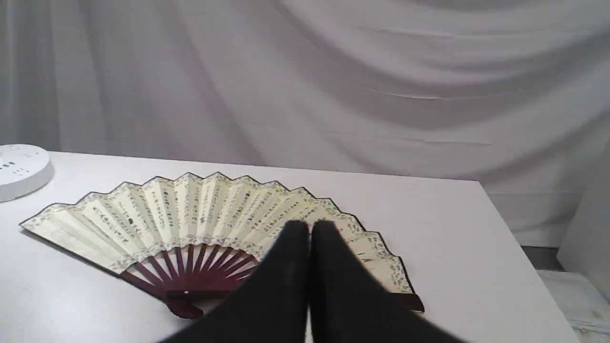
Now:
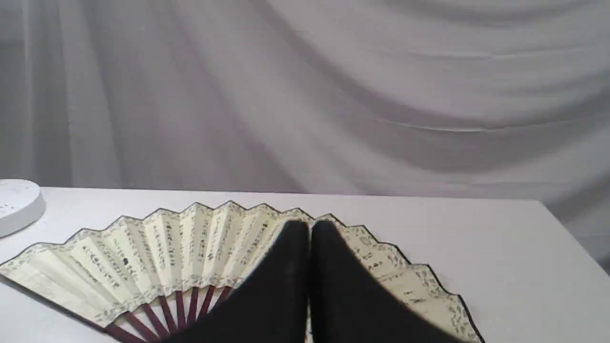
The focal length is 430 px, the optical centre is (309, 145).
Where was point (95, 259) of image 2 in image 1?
[105, 218]
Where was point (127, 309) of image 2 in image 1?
[136, 260]
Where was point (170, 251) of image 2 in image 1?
[168, 214]
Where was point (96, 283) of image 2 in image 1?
[108, 238]
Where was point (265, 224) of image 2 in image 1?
[247, 193]
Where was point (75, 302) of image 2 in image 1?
[92, 253]
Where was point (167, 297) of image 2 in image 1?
[168, 251]
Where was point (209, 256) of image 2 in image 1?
[202, 219]
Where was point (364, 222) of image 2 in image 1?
[330, 195]
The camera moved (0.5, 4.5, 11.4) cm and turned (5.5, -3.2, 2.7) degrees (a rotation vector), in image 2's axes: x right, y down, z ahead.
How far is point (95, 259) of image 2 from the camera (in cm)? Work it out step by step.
In image 1: (105, 218)
Lens distortion: small
Without the rotation = (105, 218) rotated by (-5.5, 3.2, -2.7) degrees = (134, 268)
Parallax in x = 134 − 95 = 39 px
Pixels from centre = 134 − 309 = -175 px
Depth = (focal length × move right − pixels from centre × move ahead) / parallax = (430 × 0.5 − (-175) × 11.4) / 39 = (215 − (-1995)) / 39 = 2210 / 39 = 56.7 cm
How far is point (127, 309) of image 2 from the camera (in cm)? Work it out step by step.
In image 1: (136, 260)
Lens distortion: small
Without the rotation = (136, 260) rotated by (-5.5, 3.2, -2.7) degrees = (165, 310)
Parallax in x = 165 − 127 = 38 px
Pixels from centre = 165 − 309 = -144 px
Depth = (focal length × move right − pixels from centre × move ahead) / parallax = (430 × 0.5 − (-144) × 11.4) / 38 = (215 − (-1641.6)) / 38 = 1856.6 / 38 = 48.9 cm
